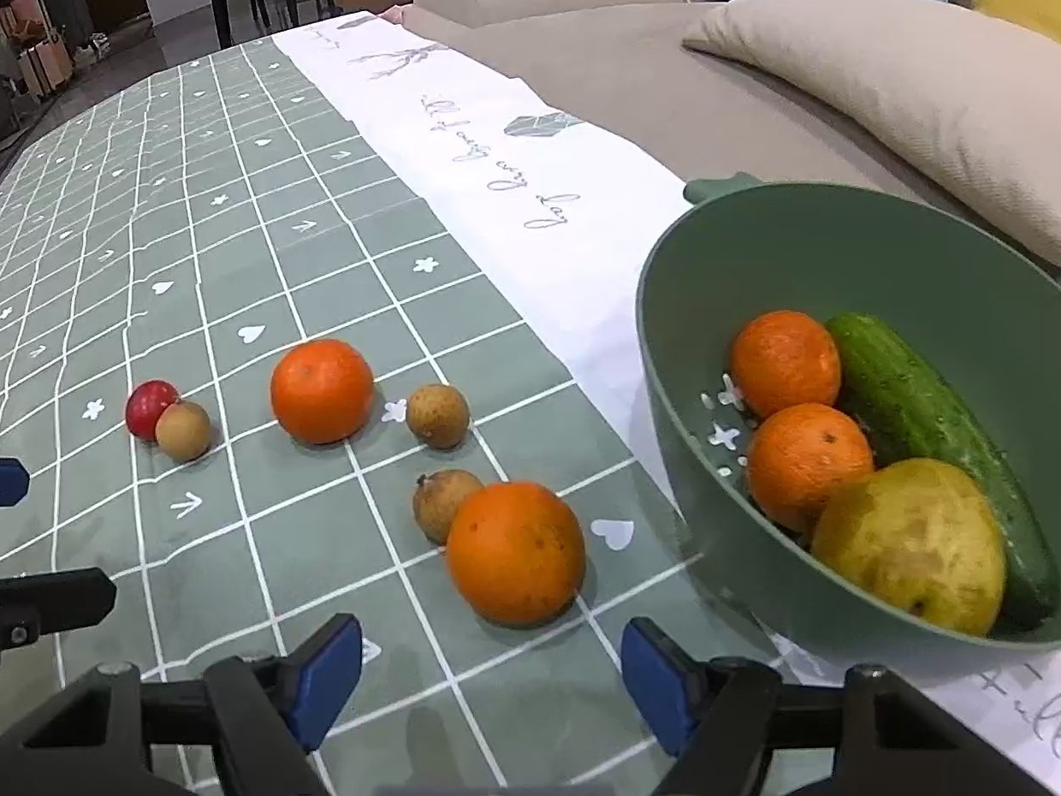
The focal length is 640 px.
1. If the arm is centered on the tangerine seen at (320, 384) and needs to be centered on the orange seen at (514, 543), does it move right or left in the camera view?
Right.
2. Someone sees this photo directly on a screen. Which half, right or left, should they look at to find the tangerine seen at (320, 384)?
Left.
